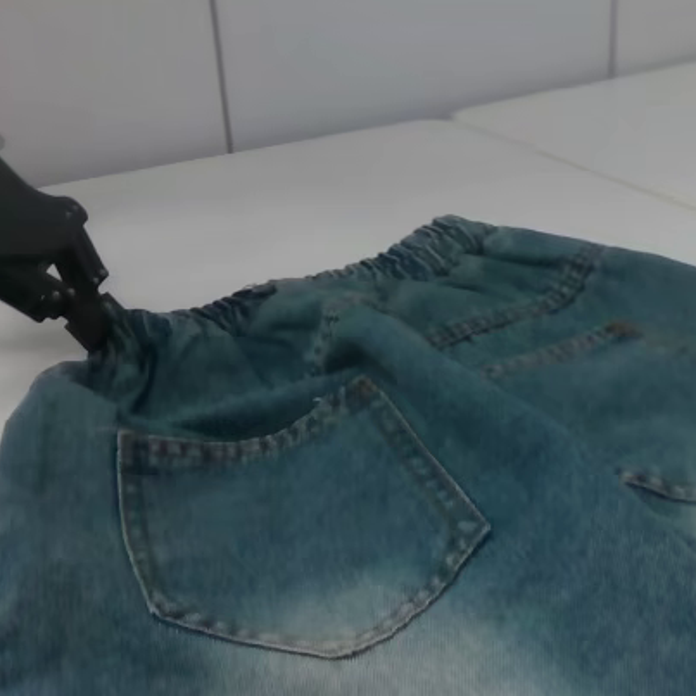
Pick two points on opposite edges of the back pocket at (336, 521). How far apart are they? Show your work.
Real size ≈ 12.3 cm
Endpoints: (133, 567), (462, 493)
Size in pixels = √((462 − 133)² + (567 − 493)²) = 337 px
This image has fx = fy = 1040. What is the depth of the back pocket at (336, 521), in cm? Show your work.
Depth = focal length × real size ÷ size in pixels = 1040 × 12.3 ÷ 337 = 38.0 cm
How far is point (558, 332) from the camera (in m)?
0.509
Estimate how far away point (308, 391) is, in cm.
47.4
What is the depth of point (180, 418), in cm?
46.5
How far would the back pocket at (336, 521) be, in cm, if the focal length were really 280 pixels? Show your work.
Depth = focal length × real size ÷ size in pixels = 280 × 12.3 ÷ 337 = 10.2 cm
